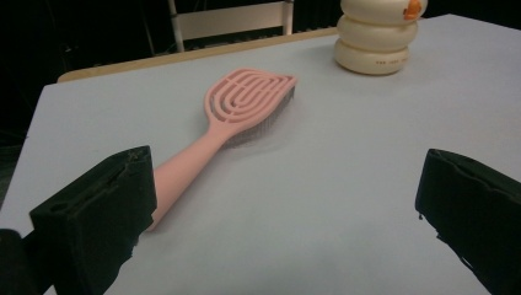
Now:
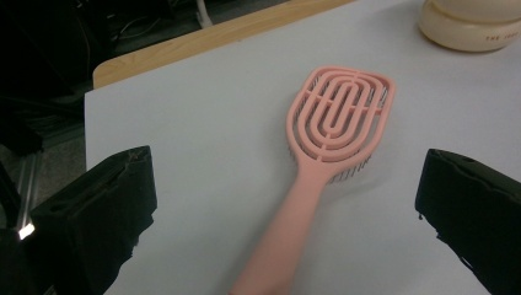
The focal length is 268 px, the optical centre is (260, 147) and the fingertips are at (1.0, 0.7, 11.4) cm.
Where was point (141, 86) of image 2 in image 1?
[98, 84]
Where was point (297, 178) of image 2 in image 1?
[206, 133]
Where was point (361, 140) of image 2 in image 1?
[262, 108]
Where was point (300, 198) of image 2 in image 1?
[202, 142]
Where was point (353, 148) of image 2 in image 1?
[254, 112]
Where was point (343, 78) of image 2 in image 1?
[259, 75]
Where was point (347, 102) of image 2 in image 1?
[257, 87]
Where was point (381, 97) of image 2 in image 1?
[284, 85]
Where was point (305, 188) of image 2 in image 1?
[210, 138]
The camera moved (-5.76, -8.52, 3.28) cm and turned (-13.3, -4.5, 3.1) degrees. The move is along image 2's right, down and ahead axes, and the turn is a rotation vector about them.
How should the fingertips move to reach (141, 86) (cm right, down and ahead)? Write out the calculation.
Match in image 1: (98, 84)
Lens distortion: small
With the camera's turn undone = (98, 84) rotated by (13.3, 4.5, -3.1) degrees = (109, 27)
Shift in y = 27 - 86 = -59 px
Pixels from centre = 27 - 147 = -120 px
Depth = (focal length × move down - pixels from centre × move ahead) / shift = (268 × (-8.52) - (-120) × 3.28) / (-59) = (-2283.36 - (-393.6)) / (-59) = -1889.76 / (-59) = 32.0 cm
Right of the camera = (x - centre x) × depth / focal length = (141 - 260) × 32.0 / 268 = -14.2 cm
Down from the camera = (y - centre y) × depth / focal length = (86 - 147) × 32.0 / 268 = -7.3 cm
From the fingertips = (right, down, depth) - fingertips = (-14.2, -7.3, 32.0) - (1.0, 0.7, 11.4) = (-15.2, -8.0, 20.6) cm
Between the fingers? no
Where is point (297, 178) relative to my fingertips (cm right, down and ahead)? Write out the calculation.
Match in image 1: (206, 133)
Lens distortion: small
With the camera's turn undone = (206, 133) rotated by (13.3, 4.5, -3.1) degrees = (224, 72)
Shift in y = 72 - 178 = -106 px
Pixels from centre = 72 - 147 = -75 px
Depth = (focal length × move down - pixels from centre × move ahead) / shift = (268 × (-8.52) - (-75) × 3.28) / (-106) = (-2283.36 - (-246)) / (-106) = -2037.36 / (-106) = 19.2 cm
Right of the camera = (x - centre x) × depth / focal length = (297 - 260) × 19.2 / 268 = 2.7 cm
Down from the camera = (y - centre y) × depth / focal length = (178 - 147) × 19.2 / 268 = 2.2 cm
From the fingertips = (right, down, depth) - fingertips = (2.7, 2.2, 19.2) - (1.0, 0.7, 11.4) = (1.7, 1.5, 7.8) cm
Between the fingers? no
